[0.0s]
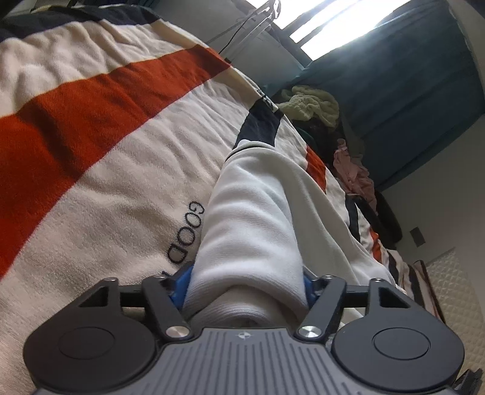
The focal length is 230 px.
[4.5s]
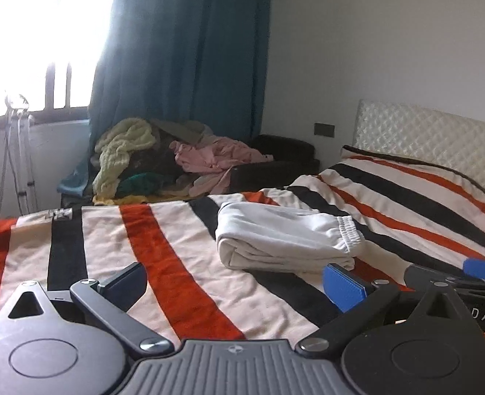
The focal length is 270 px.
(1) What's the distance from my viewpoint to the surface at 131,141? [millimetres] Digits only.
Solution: 1565
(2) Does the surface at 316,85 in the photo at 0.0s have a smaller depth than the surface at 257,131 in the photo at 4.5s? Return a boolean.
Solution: true
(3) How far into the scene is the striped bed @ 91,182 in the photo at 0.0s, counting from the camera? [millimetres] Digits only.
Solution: 129
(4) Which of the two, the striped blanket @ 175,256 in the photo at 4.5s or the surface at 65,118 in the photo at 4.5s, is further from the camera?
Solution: surface at 65,118 in the photo at 4.5s
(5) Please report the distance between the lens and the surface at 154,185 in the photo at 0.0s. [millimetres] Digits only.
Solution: 173
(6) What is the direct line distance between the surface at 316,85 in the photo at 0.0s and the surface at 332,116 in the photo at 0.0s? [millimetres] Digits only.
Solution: 296
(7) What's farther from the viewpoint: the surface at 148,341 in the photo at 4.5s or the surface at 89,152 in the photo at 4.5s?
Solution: surface at 89,152 in the photo at 4.5s
